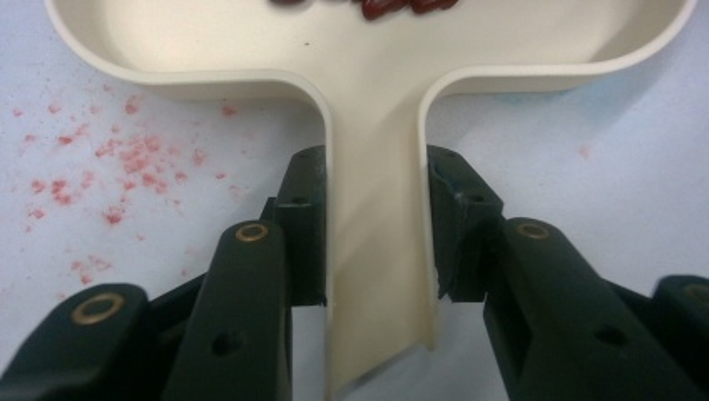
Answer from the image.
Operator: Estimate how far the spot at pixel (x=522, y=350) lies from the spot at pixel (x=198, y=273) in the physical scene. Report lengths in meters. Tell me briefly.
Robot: From the spot at pixel (x=198, y=273) to the spot at pixel (x=522, y=350) it is 0.094 m.
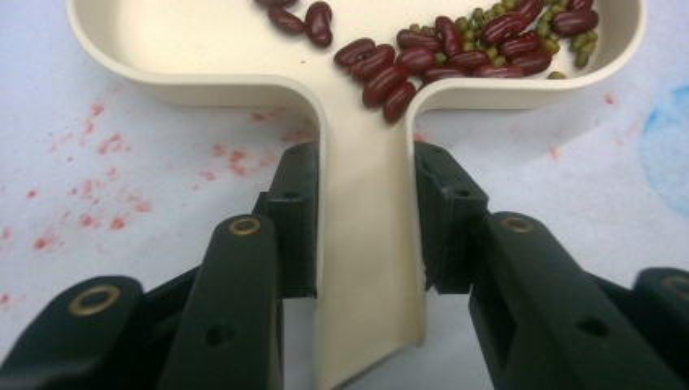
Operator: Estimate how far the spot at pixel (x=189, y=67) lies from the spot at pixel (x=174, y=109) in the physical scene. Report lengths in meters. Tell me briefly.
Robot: From the spot at pixel (x=174, y=109) to the spot at pixel (x=189, y=67) it is 0.016 m.
